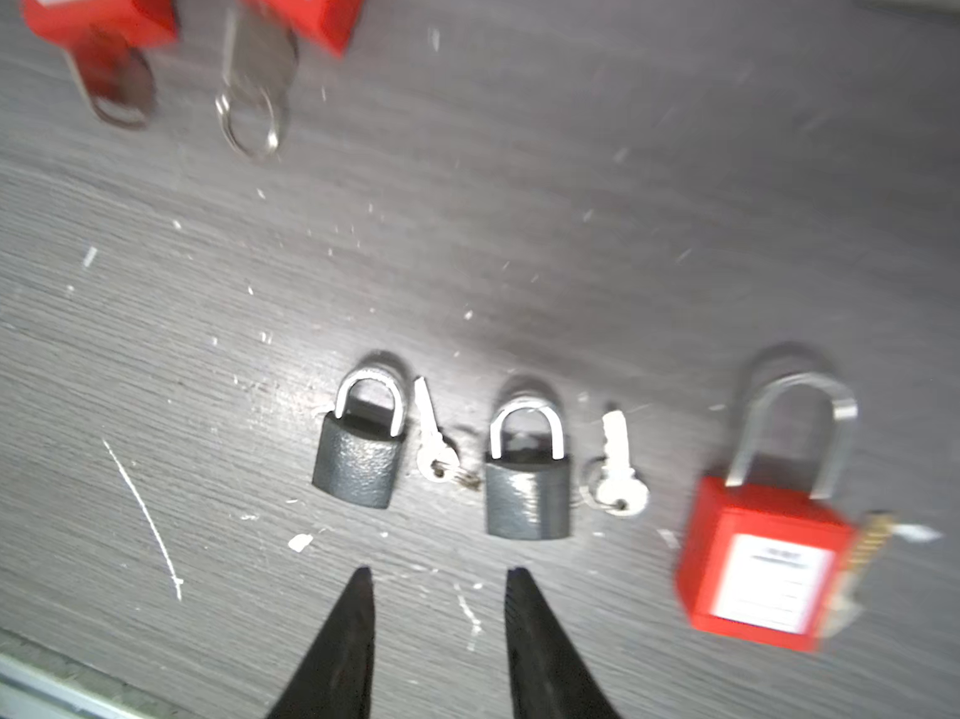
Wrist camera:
<question>I need the lone red padlock at (x=767, y=554) at the small silver key at (x=432, y=436). Do I move it left or right in the picture?</question>
<answer>Left</answer>
<question>Vertical direction only, in the image: which way is the small silver key at (x=432, y=436) from the lone red padlock at (x=767, y=554), up or down?</question>
<answer>Up</answer>
<question>Advancing 0.5 inches: do the gripper fingertips pass the lone red padlock at (x=767, y=554)?</question>
<answer>No</answer>
